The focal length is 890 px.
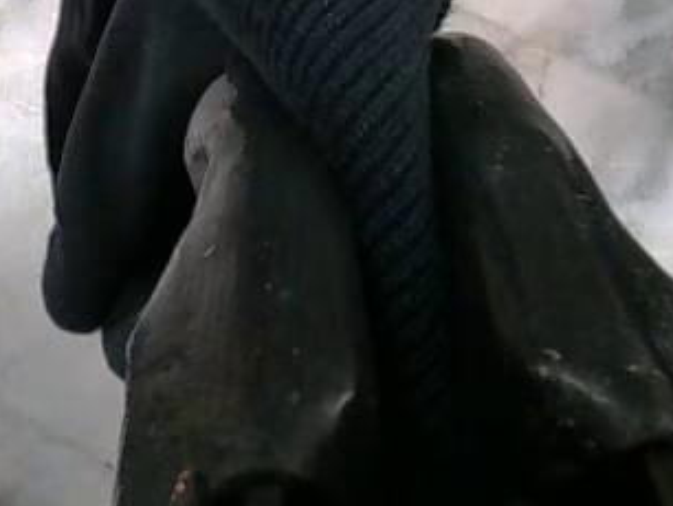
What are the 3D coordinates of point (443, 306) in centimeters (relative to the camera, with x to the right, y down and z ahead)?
(0.7, 0.4, 6.3)

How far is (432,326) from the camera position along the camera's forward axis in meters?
0.063

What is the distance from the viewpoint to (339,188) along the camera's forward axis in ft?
0.208

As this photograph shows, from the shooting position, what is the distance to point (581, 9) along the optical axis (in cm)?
99.4

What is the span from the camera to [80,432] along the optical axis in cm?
78.3

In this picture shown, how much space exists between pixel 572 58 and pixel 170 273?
0.979m

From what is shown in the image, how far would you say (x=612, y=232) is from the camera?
62mm

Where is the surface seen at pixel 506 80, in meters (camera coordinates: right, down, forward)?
(0.014, -0.014, 0.072)

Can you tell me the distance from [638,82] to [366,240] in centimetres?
99.7

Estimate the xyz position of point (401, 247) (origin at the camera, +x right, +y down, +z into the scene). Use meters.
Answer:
(0.004, 0.000, 0.063)

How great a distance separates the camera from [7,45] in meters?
0.859

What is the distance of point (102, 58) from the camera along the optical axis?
4.53 inches

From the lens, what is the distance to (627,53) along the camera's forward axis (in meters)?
0.991

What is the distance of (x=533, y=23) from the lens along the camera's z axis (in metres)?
0.978
